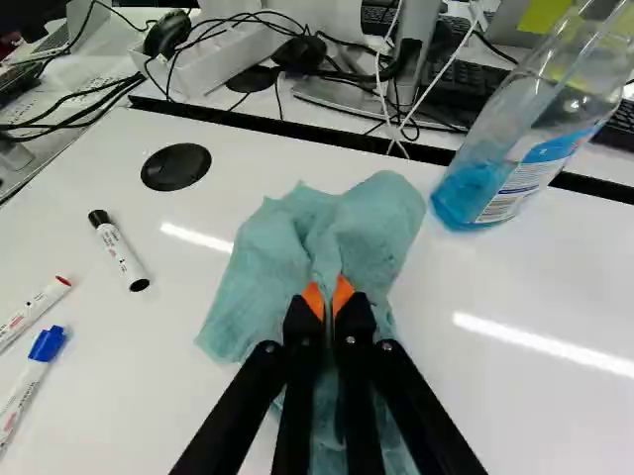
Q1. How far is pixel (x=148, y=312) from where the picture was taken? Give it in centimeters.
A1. About 21.0 cm

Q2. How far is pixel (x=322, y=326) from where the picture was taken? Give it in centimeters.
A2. About 12.0 cm

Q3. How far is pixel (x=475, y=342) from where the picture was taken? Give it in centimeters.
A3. About 19.5 cm

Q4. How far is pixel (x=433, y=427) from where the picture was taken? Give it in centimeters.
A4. About 8.7 cm

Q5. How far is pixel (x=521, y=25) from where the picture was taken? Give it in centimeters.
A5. About 32.0 cm

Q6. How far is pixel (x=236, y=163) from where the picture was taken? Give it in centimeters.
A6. About 30.2 cm

